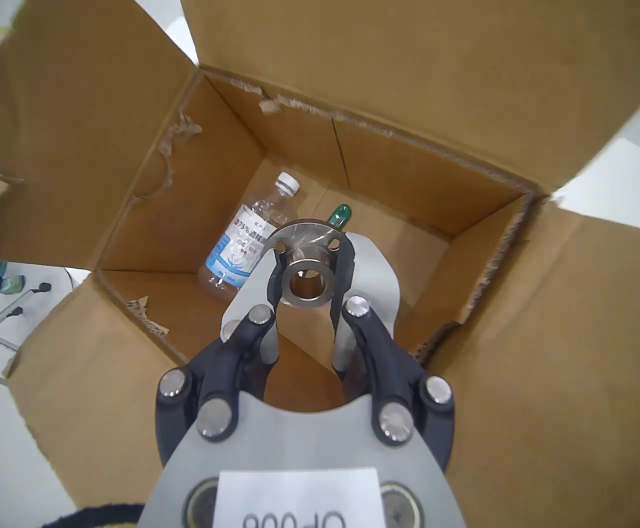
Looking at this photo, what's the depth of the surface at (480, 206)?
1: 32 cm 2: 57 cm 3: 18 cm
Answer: 3
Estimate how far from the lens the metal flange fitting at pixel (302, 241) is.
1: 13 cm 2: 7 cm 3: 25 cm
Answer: 1
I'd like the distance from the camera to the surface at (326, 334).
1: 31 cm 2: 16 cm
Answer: 1
